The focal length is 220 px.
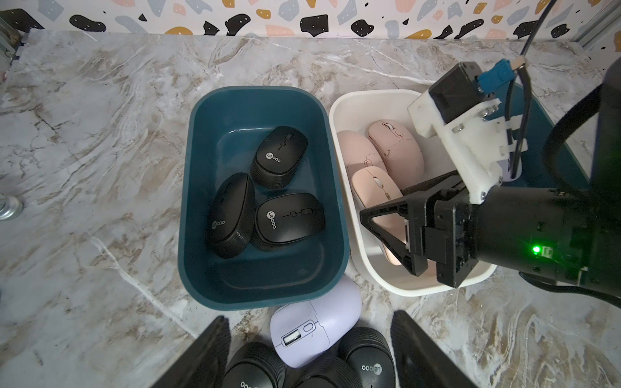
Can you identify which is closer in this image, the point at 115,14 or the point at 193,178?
the point at 193,178

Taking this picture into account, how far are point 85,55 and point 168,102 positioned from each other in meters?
0.162

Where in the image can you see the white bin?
[343, 140]

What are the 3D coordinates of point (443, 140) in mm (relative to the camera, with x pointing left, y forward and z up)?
(-104, 166, 44)

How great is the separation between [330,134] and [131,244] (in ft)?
0.886

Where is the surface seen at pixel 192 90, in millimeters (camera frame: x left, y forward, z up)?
(183, 349, 167)

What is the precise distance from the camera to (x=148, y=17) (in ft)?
1.251

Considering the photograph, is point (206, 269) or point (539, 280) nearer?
point (539, 280)

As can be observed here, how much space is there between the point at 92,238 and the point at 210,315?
0.168 m

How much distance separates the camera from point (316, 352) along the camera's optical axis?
21.9 centimetres

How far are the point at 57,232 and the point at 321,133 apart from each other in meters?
0.336

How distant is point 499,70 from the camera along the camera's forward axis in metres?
0.141

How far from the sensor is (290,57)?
39.8cm

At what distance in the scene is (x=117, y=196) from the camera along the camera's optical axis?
10.99 inches

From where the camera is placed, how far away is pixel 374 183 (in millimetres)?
262

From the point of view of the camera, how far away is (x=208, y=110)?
0.274 meters

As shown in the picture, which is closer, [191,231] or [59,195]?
[191,231]

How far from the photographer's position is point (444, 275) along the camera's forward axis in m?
0.166

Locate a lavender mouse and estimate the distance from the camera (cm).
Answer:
(316, 330), 21.9 cm
